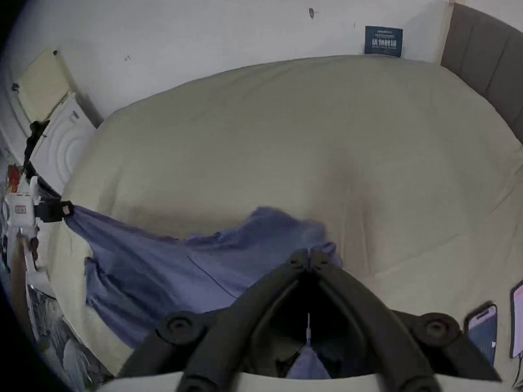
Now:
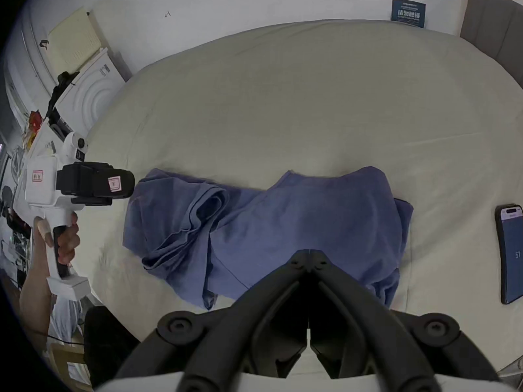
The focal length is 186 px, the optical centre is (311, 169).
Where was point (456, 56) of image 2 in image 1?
[440, 102]
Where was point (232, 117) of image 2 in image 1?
[187, 231]
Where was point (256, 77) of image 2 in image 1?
[208, 168]
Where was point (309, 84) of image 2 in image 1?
[264, 185]
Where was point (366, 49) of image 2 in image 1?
[335, 113]
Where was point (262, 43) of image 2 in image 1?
[220, 102]
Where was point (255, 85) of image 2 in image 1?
[208, 181]
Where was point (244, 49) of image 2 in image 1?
[201, 110]
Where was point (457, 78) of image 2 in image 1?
[443, 144]
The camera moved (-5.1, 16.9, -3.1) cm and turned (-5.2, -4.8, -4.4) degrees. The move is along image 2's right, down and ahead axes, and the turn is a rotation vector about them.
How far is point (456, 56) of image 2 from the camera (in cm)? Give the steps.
Match in image 1: (440, 102)
Lens distortion: too large to triangulate
Depth: about 40.4 cm
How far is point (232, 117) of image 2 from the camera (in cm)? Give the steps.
Match in image 1: (187, 231)
Lens distortion: too large to triangulate
Depth: about 33.1 cm
